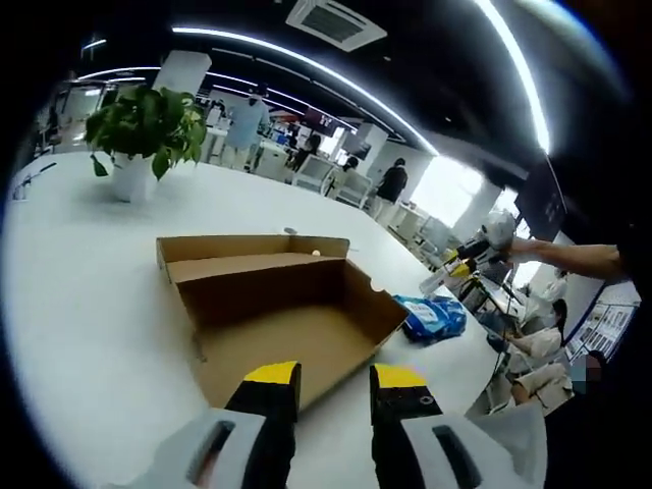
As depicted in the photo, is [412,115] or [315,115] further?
[412,115]

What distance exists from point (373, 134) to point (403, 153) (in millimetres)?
953

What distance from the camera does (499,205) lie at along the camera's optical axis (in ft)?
10.78

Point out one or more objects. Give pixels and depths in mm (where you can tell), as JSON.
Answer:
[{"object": "brown cardboard shoe box", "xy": [275, 306], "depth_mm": 318}, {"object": "potted green plant", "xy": [143, 132]}]

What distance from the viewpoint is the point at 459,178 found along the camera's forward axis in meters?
3.90

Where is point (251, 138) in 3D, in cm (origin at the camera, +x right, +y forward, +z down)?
(-99.6, 207.6, -150.2)

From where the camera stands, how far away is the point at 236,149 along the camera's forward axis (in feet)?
7.09

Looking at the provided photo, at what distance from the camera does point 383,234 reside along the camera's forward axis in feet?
3.44

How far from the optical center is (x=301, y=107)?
185.97 inches

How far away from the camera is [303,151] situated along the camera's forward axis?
2411mm

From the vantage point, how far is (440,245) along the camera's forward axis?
2932mm

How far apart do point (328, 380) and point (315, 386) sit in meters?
0.02

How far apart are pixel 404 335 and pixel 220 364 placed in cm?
35.8

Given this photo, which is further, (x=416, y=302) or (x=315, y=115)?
(x=315, y=115)

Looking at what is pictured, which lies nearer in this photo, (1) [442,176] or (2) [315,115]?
(2) [315,115]

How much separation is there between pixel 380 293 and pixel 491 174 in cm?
477.7

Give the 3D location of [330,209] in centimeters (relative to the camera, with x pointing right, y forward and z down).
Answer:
(-2.3, 98.8, -26.2)

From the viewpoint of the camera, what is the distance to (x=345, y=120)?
5250 mm
